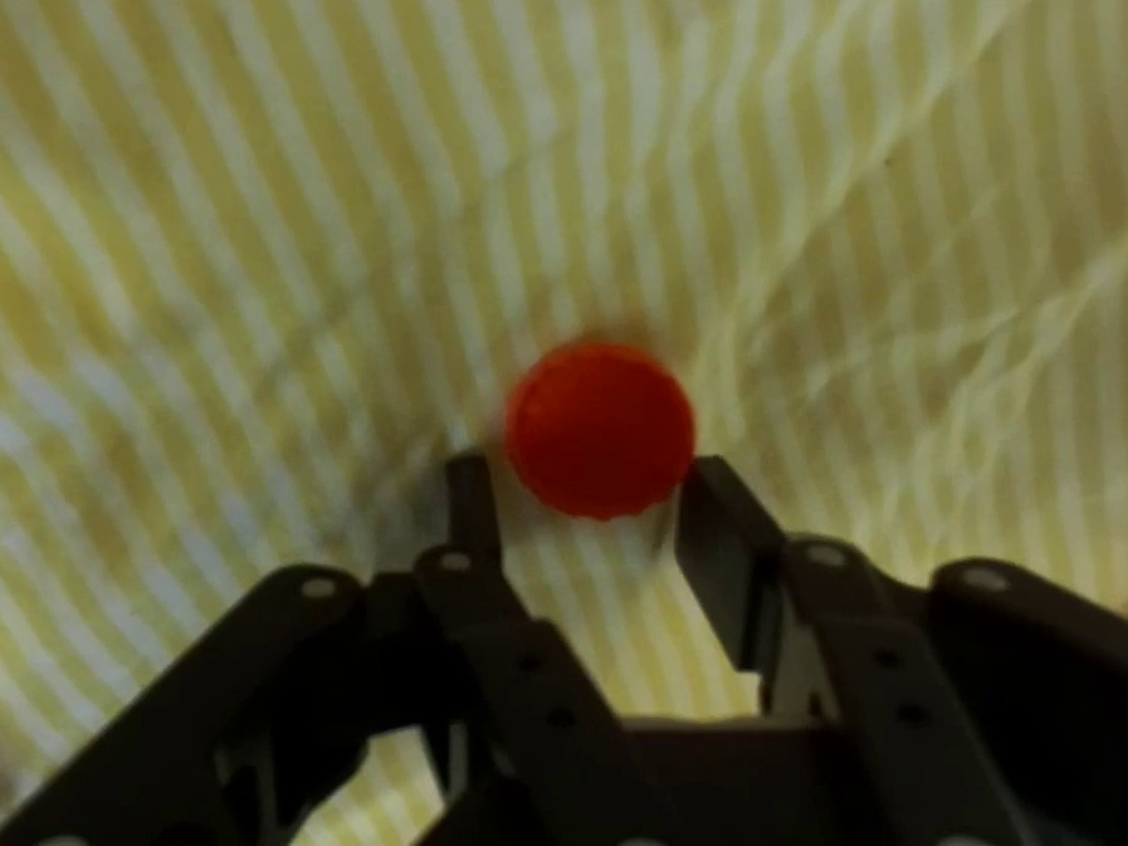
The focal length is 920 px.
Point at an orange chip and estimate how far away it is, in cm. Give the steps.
Position in the image: (600, 430)
Opposite edges: (533, 365), (669, 501)
Span in pixels = √((669 - 533)² + (501 - 365)²) = 192 px
Real span ≈ 3.5 cm
Depth = focal length · real span / span in pixels = 920 · 3.5 / 192 = 16.8 cm
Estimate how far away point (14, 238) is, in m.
0.12
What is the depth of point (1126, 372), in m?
0.18
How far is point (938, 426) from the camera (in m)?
0.18
